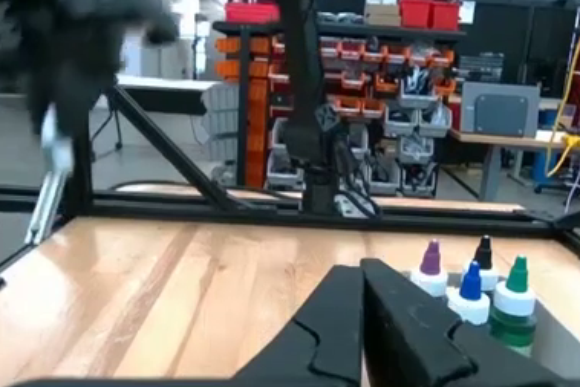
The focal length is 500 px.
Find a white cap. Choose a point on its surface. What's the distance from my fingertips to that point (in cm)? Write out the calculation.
Where the fingertips would meet: pixel (359, 276), depth: about 10.9 cm
White cap: pixel (473, 306), depth: about 32.9 cm
Forward = object depth - fingertip depth = 32.9 - 10.9 = 22.0 cm
Right of the fingertips: about 9.8 cm
Down from the fingertips: about 5.8 cm
Total distance = sqrt(forward^2 + right^2 + down^2) = sqrt(22.0^2 + 9.8^2 + 5.8^2) = 24.8 cm
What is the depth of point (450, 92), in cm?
228.7
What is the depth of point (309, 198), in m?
0.745
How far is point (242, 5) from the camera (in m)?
2.667
